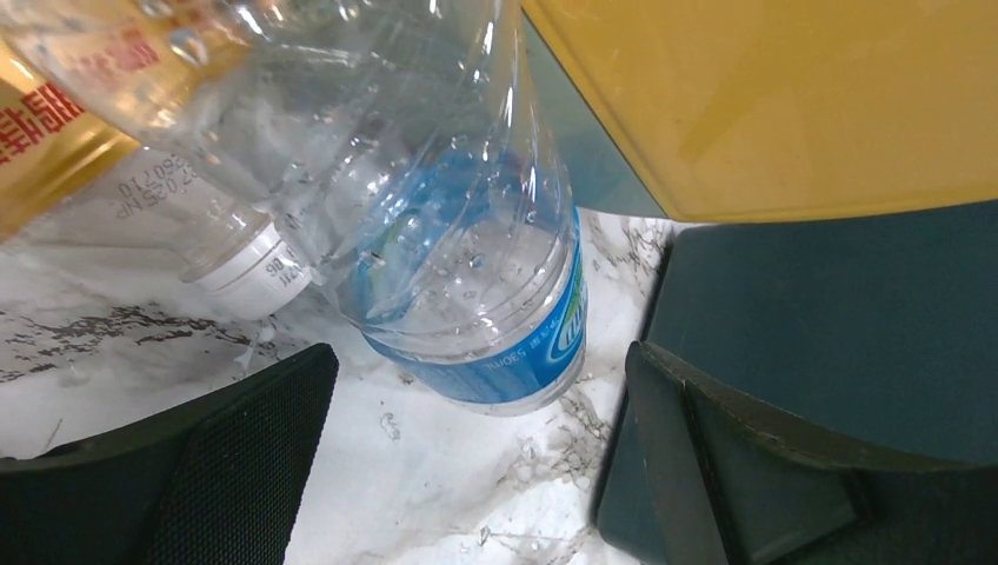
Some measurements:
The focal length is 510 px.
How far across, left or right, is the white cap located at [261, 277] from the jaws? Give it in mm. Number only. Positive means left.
48
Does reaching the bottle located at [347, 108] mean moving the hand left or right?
left
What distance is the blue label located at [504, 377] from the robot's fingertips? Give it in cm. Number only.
2.1
